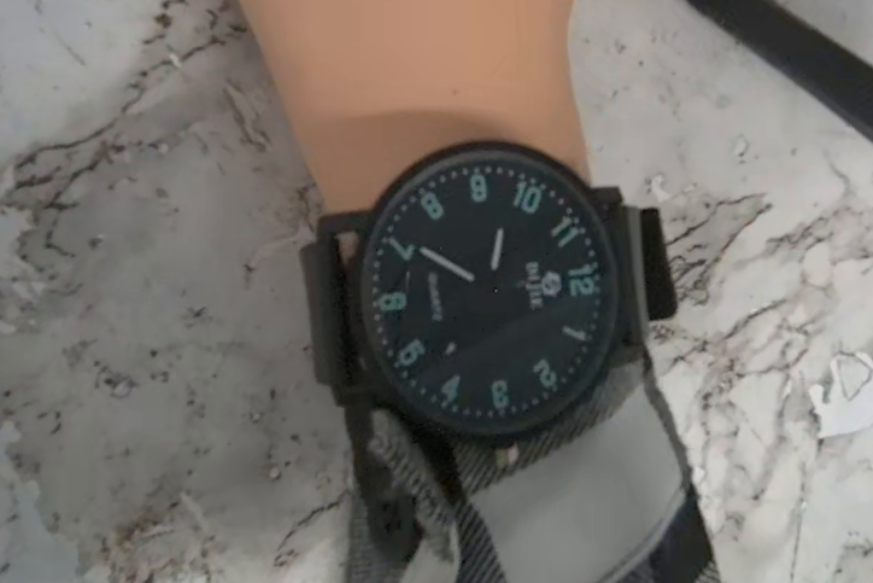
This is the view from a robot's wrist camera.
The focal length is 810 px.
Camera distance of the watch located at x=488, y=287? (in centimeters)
11.8
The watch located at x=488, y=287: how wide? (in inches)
2.0
